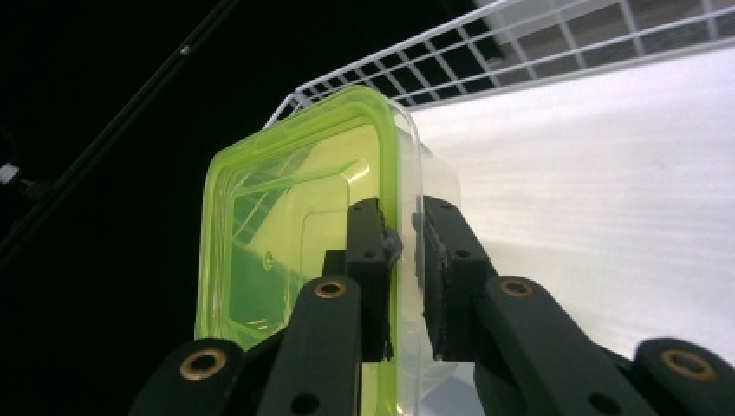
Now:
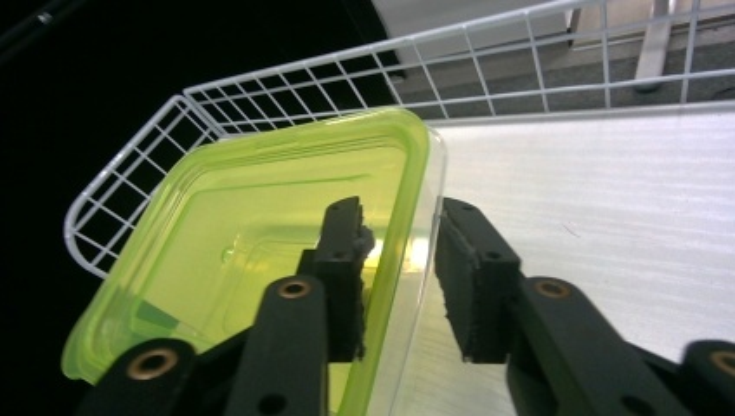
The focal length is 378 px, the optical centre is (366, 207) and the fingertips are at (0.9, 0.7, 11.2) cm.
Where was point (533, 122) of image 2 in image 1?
[626, 68]
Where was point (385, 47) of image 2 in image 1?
[470, 19]
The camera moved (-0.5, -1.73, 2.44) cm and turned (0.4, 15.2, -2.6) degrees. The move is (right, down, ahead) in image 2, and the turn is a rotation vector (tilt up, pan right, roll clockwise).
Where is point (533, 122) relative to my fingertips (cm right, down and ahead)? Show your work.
Same point in image 1: (626, 68)
Lens distortion: small
With the camera's turn undone = (626, 68) rotated by (-0.4, -15.2, 2.6) degrees = (503, 97)
Disparity in x = 503 - 533 = -30 px
Pixels from centre = 503 - 366 = 137 px
Depth = (focal length * move right - pixels from centre * move ahead) / disparity = (378 * (-0.5) - 137 * 2.44) / (-30) = (-189 - 334.28) / (-30) = -523.28 / (-30) = 17.4 cm
Right of the camera = (x - centre x) * depth / focal length = (533 - 366) * 17.4 / 378 = 7.7 cm
Down from the camera = (y - centre y) * depth / focal length = (122 - 207) * 17.4 / 378 = -3.9 cm
Offset = (right, down, depth) - fingertips = (7.7, -3.9, 17.4) - (0.9, 0.7, 11.2) = (6.8, -4.6, 6.2) cm
Would closing now pinch that exact spot? no
